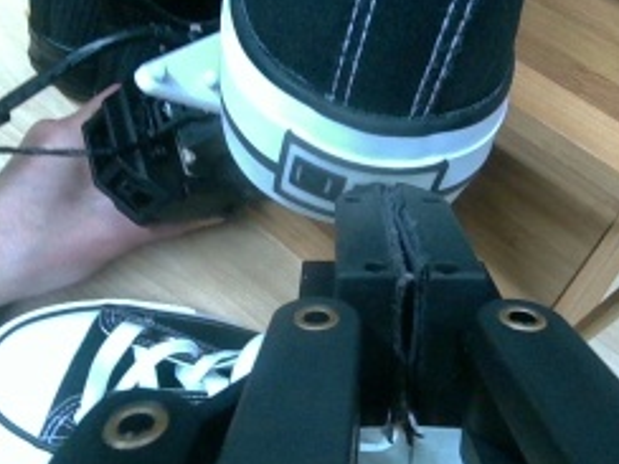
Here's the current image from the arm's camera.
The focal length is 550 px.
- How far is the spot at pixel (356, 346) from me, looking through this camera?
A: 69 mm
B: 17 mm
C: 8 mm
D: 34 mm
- A
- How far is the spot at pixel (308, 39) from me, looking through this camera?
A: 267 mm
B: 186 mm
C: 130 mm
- C
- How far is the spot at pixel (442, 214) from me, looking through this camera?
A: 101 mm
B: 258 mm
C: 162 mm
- A
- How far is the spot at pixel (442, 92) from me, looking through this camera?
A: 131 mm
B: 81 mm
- A
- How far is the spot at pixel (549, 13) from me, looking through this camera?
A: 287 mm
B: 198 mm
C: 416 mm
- B
